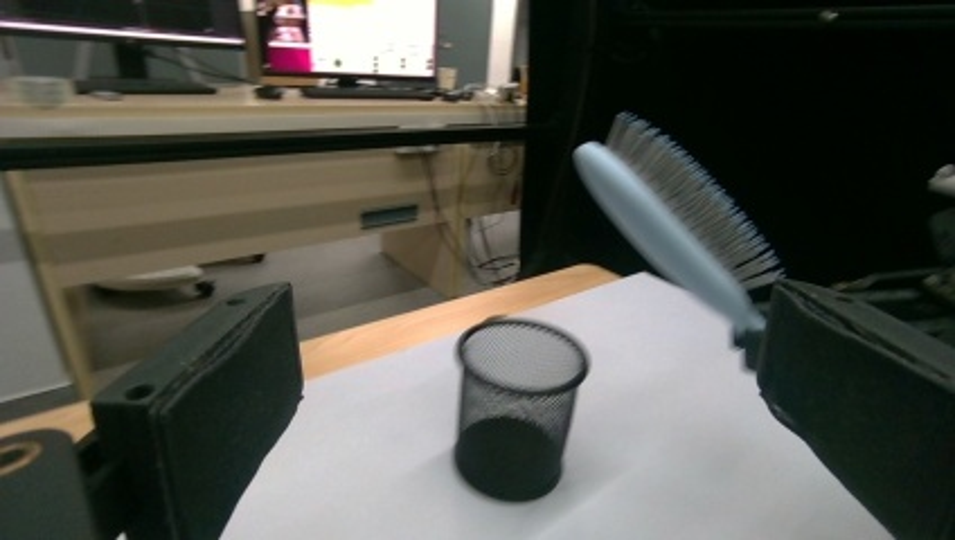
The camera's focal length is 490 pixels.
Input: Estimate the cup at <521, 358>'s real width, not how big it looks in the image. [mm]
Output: 73 mm.
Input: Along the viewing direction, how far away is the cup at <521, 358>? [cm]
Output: 36.3 cm.
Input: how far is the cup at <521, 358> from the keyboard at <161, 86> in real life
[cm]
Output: 147.8 cm.
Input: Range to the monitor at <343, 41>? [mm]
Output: 1626 mm.
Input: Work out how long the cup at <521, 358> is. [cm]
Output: 12.4 cm.
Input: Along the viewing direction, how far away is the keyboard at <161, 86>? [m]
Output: 1.361 m.
